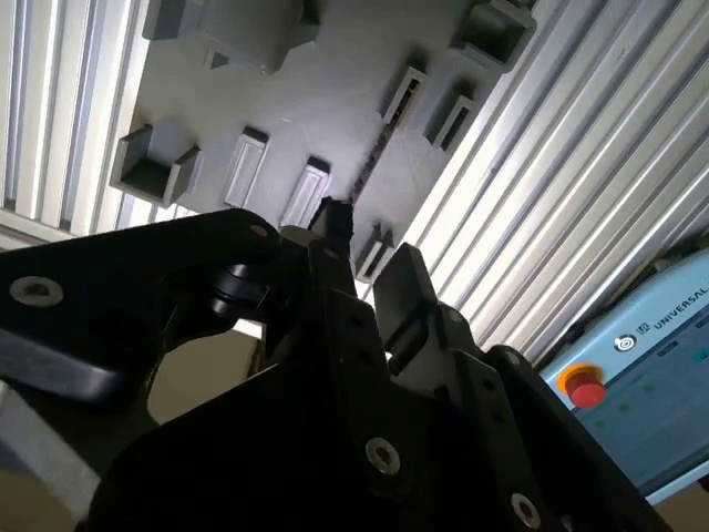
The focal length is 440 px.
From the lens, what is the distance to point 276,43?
14.9 cm

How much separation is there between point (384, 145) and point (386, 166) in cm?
1.5

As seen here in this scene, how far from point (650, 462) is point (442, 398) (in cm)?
46.9

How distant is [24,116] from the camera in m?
0.297

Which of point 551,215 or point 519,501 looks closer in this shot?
point 519,501

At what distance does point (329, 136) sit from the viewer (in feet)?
0.974

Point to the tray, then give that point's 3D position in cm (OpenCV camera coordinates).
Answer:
(321, 100), at (-2.0, -10.7, 28.5)

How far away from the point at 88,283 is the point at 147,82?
257 millimetres

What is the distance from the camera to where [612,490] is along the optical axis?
0.082 meters

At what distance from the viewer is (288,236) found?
0.384 ft

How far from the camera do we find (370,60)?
0.899 feet

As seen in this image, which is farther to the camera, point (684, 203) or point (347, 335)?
point (684, 203)

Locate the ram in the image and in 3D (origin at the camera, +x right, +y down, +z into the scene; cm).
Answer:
(382,144), at (2.0, -8.2, 29.9)

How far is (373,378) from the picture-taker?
77mm

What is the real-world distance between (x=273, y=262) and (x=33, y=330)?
5.2cm

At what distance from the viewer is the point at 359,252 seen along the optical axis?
1.085 feet

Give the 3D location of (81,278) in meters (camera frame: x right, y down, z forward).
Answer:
(-0.045, 0.002, 0.072)

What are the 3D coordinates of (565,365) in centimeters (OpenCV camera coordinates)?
(17.9, 8.4, 36.7)

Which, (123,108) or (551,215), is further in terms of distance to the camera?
(551,215)

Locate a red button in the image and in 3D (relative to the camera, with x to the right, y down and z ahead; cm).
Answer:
(582, 388), at (18.7, 10.1, 35.5)
